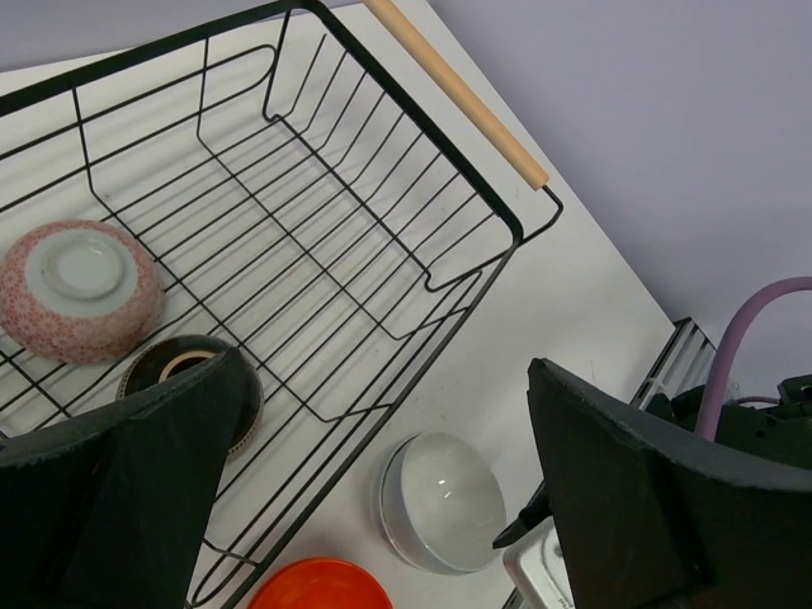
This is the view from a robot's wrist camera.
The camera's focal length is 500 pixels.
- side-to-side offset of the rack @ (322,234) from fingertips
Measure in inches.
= 3.5 left
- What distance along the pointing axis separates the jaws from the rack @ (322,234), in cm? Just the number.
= 32.9
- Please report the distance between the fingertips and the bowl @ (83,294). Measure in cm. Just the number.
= 29.7
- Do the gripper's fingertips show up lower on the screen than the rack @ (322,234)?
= yes
